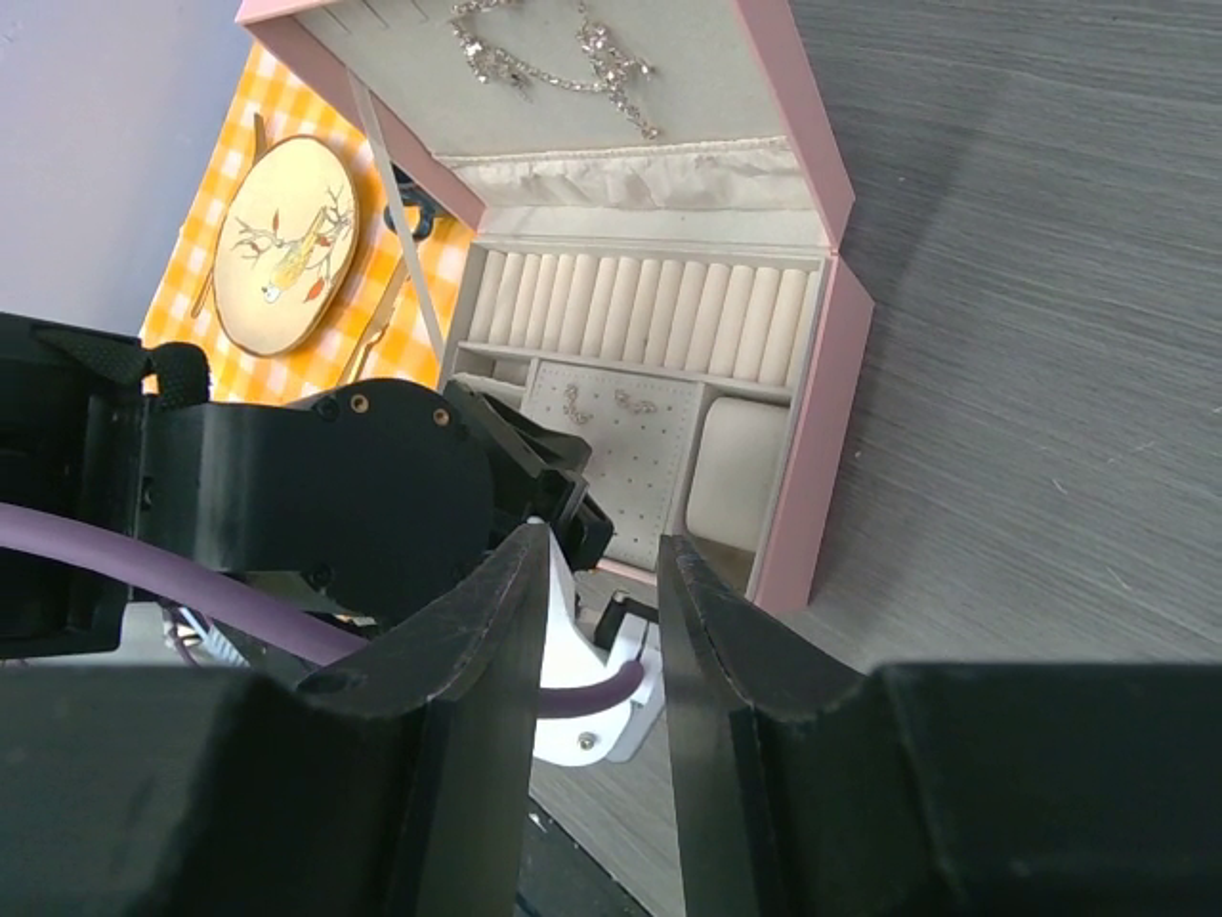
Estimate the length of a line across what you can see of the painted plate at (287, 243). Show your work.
Real span ≈ 19.2 cm
Edges: (242, 346), (327, 148)
Span in pixels = √((327 − 242)² + (346 − 148)²) = 215 px
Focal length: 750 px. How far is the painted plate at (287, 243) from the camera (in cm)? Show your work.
Distance from the camera = focal length × real span / span in pixels = 750 × 19.2 / 215 = 67.0 cm
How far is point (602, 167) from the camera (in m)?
0.363
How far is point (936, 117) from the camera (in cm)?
39.9
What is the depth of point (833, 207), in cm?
32.1
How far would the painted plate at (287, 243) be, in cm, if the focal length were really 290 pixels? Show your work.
Distance from the camera = focal length × real span / span in pixels = 290 × 19.2 / 215 = 25.9 cm
